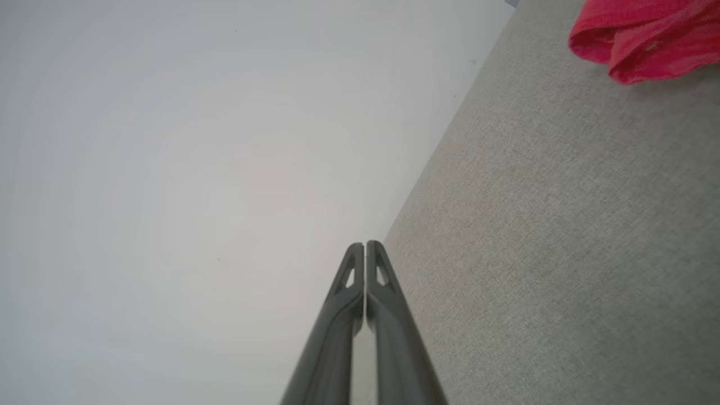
Q1. Looking at this photo, what's the depth of the garment near 647,34, in centimeters? Number only.
A1. 11.9

Q2. Of the point at 516,28 and the point at 448,91, which has the smaller depth?
A2. point at 516,28

Q3. Is distance camera to the point at 382,210 smaller than 30 centimeters?
A3. Nope.

Q4. Work out how far the point at 511,155 is from the camera's viewpoint. In centimeters, please. Number only.
A4. 23.8

Q5. Tell me the distance between the camera and the point at 205,144. In centimeters, please. Number only.
A5. 53.4

Q6. What's the camera's distance to the point at 96,247, in centimeters? Number only.
A6. 58.1

